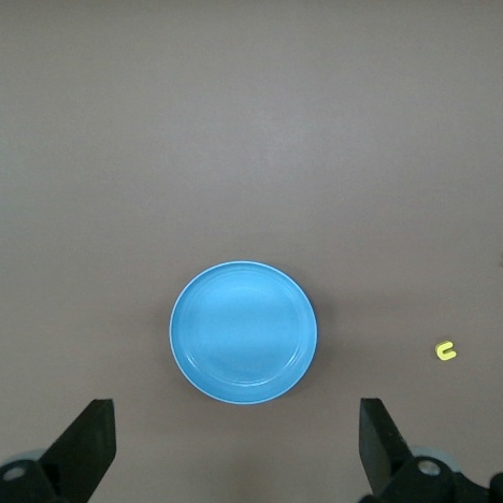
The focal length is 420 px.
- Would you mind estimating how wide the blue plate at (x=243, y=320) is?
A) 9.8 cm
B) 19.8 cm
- B
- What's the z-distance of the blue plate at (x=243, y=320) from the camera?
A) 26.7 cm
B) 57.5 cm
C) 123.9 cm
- B
